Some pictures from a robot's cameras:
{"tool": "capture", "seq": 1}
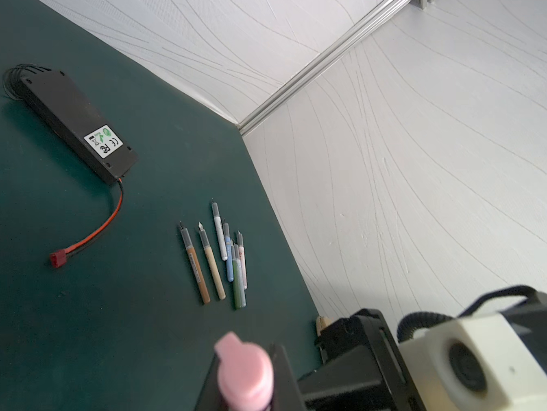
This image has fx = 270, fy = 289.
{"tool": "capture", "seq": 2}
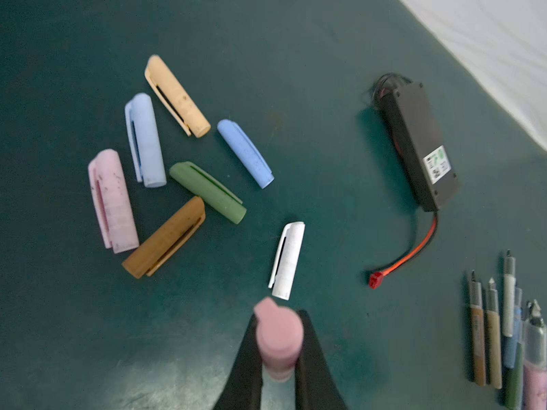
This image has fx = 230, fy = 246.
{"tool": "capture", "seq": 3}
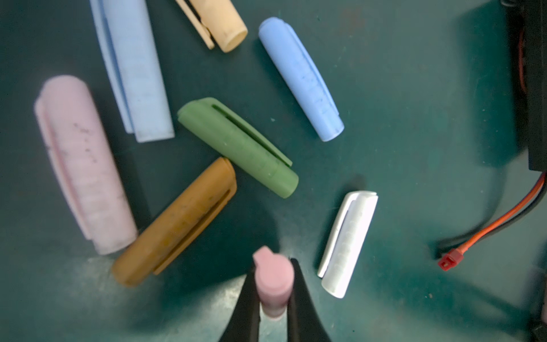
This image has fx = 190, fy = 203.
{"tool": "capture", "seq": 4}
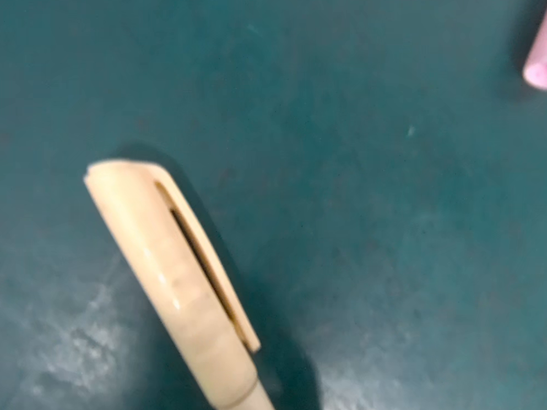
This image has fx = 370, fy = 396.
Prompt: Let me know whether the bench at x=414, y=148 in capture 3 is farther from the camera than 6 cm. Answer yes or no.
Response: yes

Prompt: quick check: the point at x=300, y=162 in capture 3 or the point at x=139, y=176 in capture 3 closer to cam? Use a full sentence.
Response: Looking at the point at x=300, y=162 in capture 3 and the point at x=139, y=176 in capture 3, what sits nearer the lens is the point at x=139, y=176 in capture 3.

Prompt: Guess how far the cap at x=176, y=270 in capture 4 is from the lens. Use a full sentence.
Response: The camera sees the cap at x=176, y=270 in capture 4 at a depth of 8.1 cm.

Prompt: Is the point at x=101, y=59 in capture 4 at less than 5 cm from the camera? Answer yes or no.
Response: no

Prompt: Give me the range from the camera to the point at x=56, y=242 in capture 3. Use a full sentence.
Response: From the lens, the point at x=56, y=242 in capture 3 is about 7.4 cm away.

